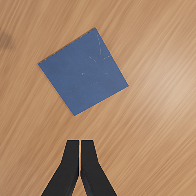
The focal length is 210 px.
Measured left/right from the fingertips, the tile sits 4 millimetres right.
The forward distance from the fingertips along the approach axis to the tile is 124 millimetres.
